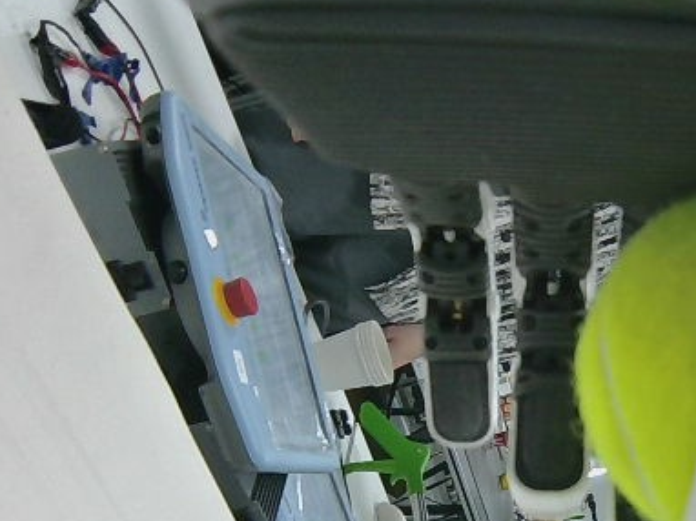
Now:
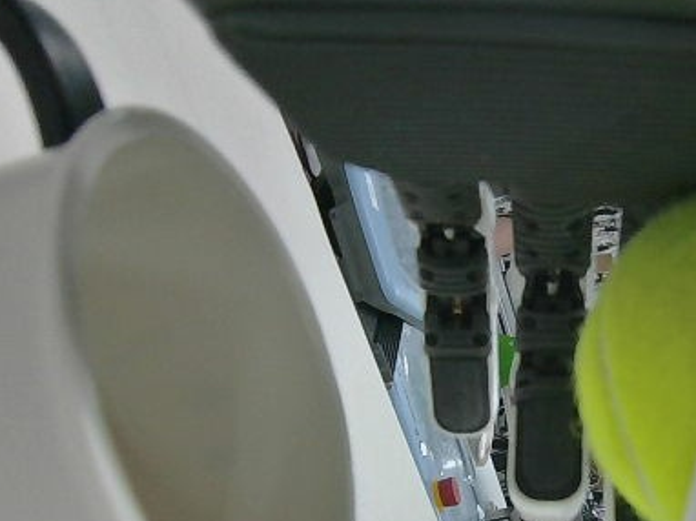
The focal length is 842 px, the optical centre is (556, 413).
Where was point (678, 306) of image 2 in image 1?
moved
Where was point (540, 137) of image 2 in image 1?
on the gripper
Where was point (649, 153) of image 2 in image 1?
on the gripper
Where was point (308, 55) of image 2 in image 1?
on the gripper
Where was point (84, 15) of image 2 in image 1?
out of view
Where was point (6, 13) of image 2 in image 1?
out of view
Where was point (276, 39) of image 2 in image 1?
on the gripper
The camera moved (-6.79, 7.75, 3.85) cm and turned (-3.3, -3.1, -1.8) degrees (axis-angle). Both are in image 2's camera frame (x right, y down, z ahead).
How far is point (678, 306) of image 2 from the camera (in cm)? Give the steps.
In image 1: it moved, so can't triangulate
Estimated depth ≈ 9.3 cm
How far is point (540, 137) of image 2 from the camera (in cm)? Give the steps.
In image 1: it moves with the camera, so can't triangulate
Estimated depth ≈ 8.5 cm
